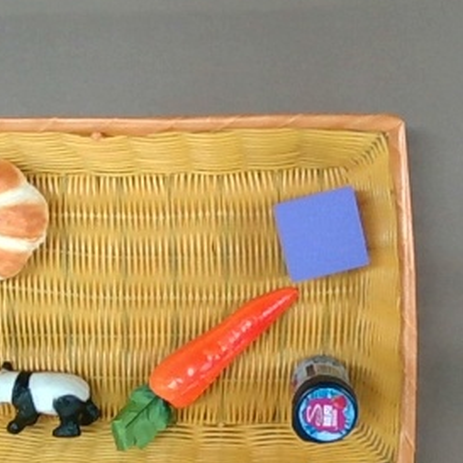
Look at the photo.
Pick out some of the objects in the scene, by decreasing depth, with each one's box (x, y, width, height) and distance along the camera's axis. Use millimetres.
1. orange carrot: [149, 287, 149, 122], 530 mm
2. blue square block: [275, 187, 95, 95], 490 mm

